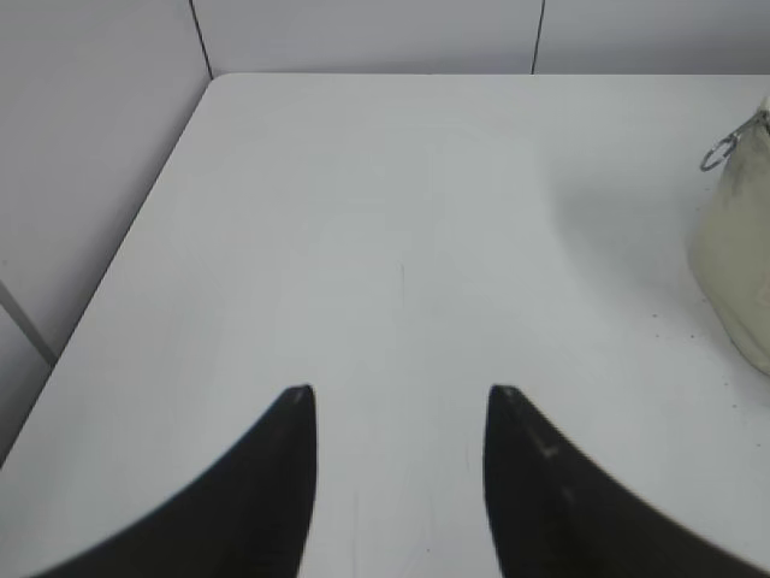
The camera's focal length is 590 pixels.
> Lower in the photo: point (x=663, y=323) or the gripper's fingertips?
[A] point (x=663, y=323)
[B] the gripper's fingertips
B
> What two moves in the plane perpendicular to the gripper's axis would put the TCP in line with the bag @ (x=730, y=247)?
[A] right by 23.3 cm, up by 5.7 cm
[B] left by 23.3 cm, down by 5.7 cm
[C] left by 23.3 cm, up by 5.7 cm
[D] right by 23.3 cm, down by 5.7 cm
D
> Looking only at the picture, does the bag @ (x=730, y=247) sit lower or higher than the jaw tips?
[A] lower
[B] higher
B
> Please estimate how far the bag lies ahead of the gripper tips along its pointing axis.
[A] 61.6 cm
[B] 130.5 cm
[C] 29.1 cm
C
